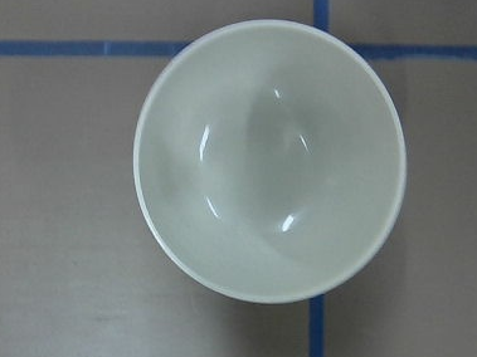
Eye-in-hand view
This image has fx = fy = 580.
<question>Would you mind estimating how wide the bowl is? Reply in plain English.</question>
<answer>It measures about 15.5 centimeters.</answer>
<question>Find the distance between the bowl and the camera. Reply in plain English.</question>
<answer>I'd say 37.4 centimeters.</answer>
